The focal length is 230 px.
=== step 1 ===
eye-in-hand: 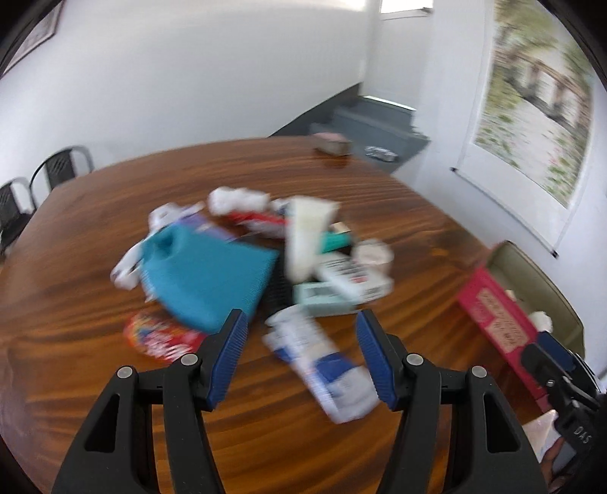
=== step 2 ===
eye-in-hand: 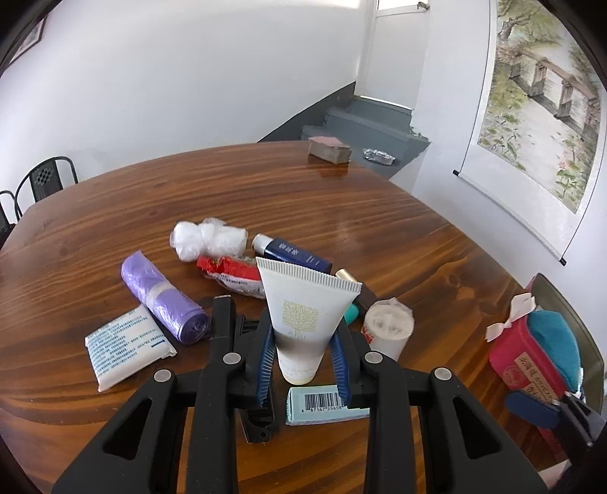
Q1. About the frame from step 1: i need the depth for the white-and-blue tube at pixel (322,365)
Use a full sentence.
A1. Relative to the camera, the white-and-blue tube at pixel (322,365) sits at a depth of 0.156 metres.

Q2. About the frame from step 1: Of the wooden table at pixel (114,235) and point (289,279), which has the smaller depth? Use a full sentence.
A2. When the wooden table at pixel (114,235) and point (289,279) are compared by distance to the camera, the closer is point (289,279).

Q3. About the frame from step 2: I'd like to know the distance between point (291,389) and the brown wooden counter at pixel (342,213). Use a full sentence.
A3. From point (291,389) to the brown wooden counter at pixel (342,213) it is 0.278 metres.

